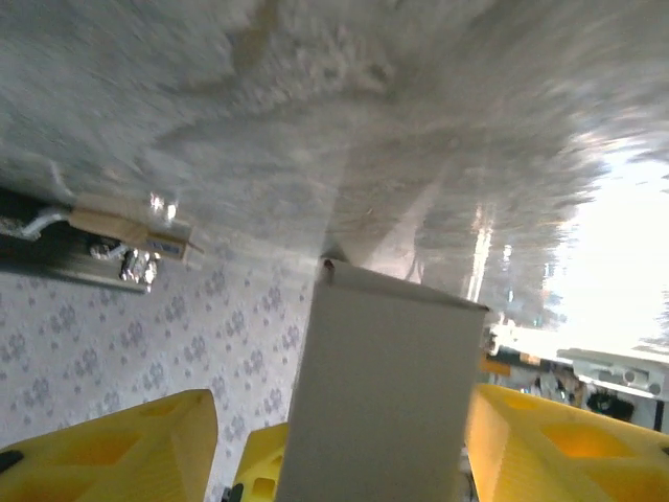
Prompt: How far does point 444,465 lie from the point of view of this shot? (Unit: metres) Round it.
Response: 0.06 m.

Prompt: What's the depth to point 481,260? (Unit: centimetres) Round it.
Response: Somewhere near 14 cm.

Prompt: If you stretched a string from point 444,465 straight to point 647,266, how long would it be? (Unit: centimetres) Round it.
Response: Just about 8 cm.

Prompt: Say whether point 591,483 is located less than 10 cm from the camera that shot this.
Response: yep

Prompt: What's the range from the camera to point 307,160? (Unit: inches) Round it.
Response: Estimated at 4 in.

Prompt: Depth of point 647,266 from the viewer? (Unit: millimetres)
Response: It's 102 mm away.

